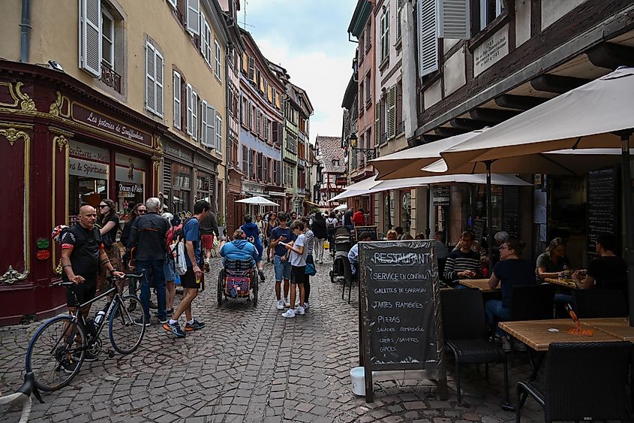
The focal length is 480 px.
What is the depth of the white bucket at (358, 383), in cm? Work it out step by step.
Endpoints: (357, 366), (358, 396)
Physical size ≈ 28.2 cm
Apparent size = sqrt((358 - 357)^2 + (396 - 366)^2) = 30 px
Depth = focal length * physical size / apparent size = 480 * 28.2 / 30 = 451.2 cm
